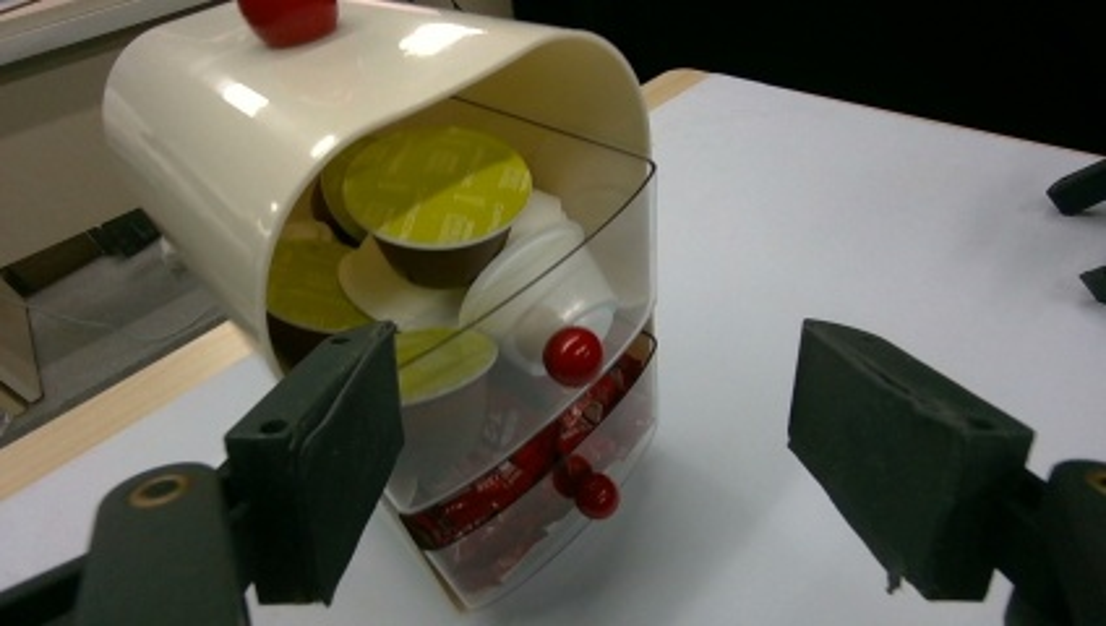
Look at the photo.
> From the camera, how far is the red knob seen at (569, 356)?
154 millimetres
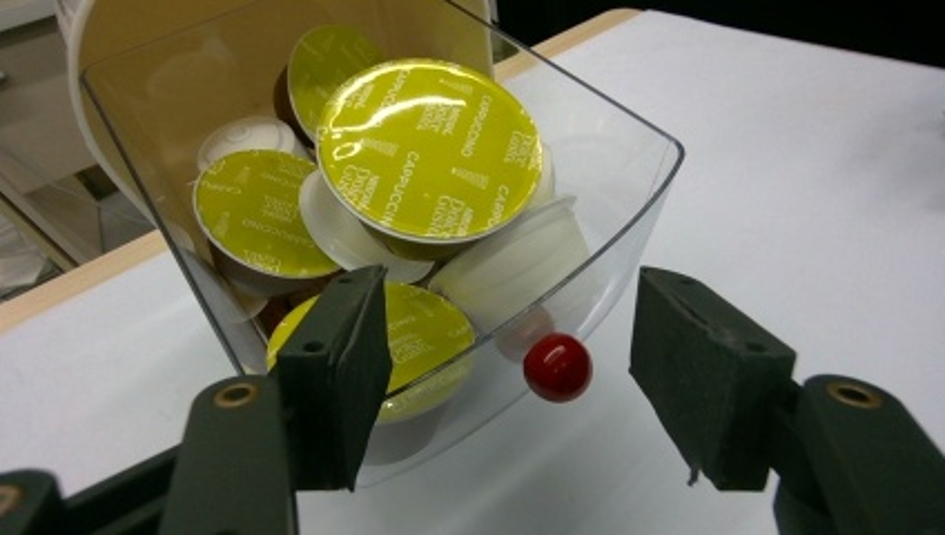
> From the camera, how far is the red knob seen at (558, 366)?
115 millimetres
